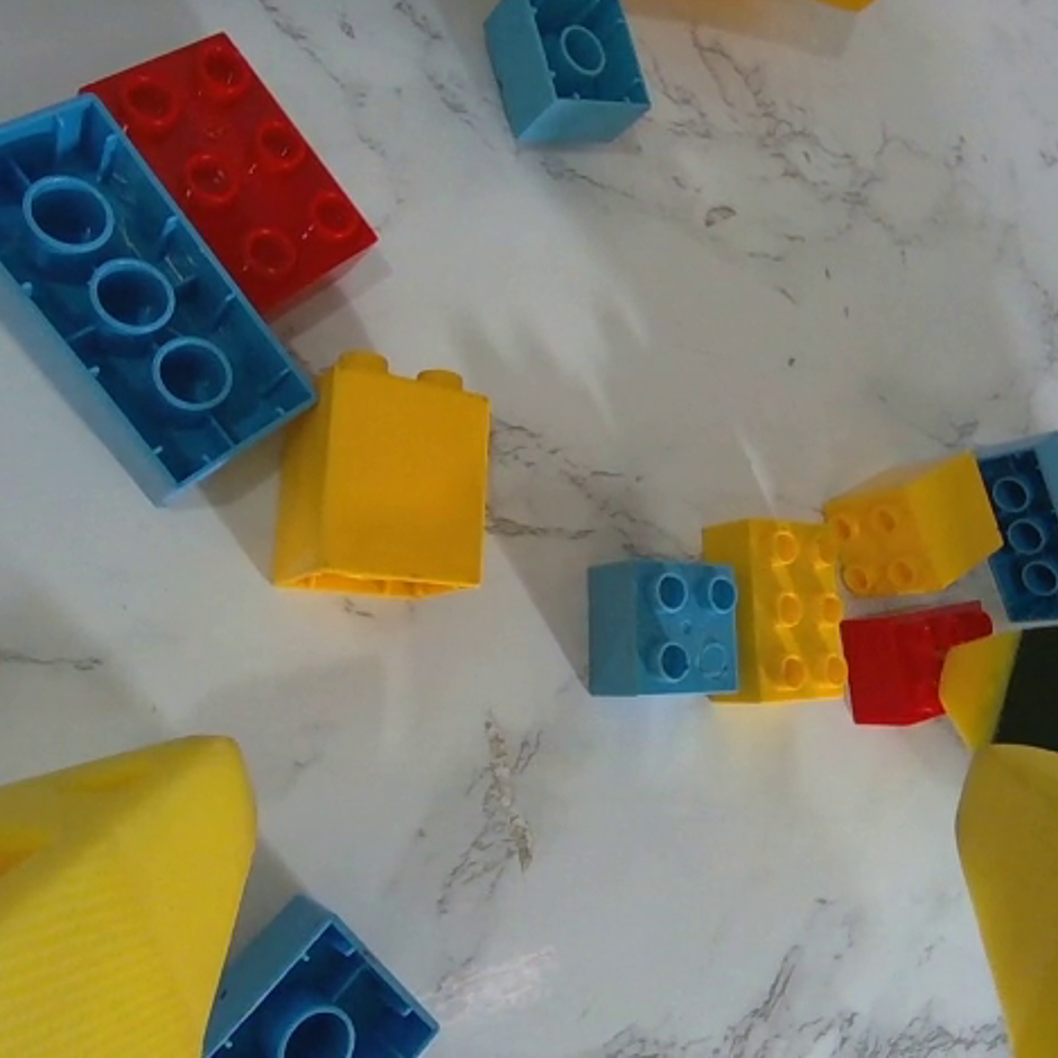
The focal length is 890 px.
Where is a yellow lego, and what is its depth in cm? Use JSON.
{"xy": [382, 492], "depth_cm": 16.0}
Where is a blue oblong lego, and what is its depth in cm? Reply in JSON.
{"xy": [46, 206], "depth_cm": 14.8}
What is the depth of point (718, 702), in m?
0.23
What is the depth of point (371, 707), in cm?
18.5
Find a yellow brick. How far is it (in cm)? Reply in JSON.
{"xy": [919, 526], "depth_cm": 24.9}
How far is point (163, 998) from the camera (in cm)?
7.9
